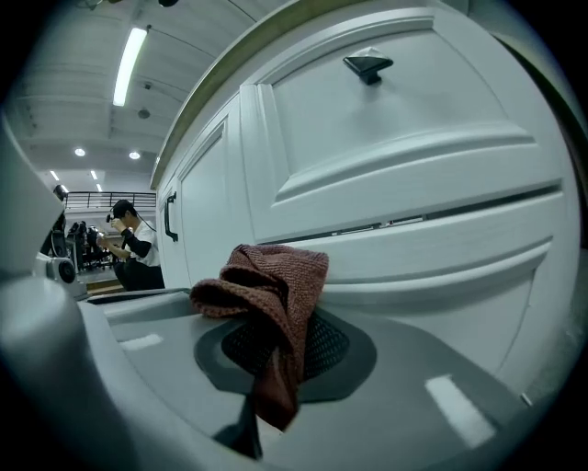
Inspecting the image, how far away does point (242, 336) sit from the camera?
0.066 metres

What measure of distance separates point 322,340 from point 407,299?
0.197 ft

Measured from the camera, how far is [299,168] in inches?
4.20

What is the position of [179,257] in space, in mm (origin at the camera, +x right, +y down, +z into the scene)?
(-281, 64, 282)

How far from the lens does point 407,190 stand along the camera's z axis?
0.066m

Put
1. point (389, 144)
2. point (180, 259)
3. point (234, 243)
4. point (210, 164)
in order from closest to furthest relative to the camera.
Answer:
point (389, 144)
point (234, 243)
point (210, 164)
point (180, 259)

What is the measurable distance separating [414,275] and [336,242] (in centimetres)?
5.4

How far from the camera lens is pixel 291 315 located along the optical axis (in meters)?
0.081

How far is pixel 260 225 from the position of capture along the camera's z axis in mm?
126

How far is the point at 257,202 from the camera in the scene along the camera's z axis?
127mm

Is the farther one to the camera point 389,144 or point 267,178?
point 267,178

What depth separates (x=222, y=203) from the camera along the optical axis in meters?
0.171

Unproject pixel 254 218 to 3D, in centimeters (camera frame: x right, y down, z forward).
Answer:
(-3.8, -1.2, 13.0)

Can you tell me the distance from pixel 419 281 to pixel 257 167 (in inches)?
6.14

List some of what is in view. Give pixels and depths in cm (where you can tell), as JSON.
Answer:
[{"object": "cloth", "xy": [273, 284], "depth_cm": 8.9}, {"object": "person", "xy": [130, 244]}]

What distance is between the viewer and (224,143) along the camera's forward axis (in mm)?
160

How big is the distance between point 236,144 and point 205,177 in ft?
0.320

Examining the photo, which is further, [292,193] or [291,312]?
[292,193]
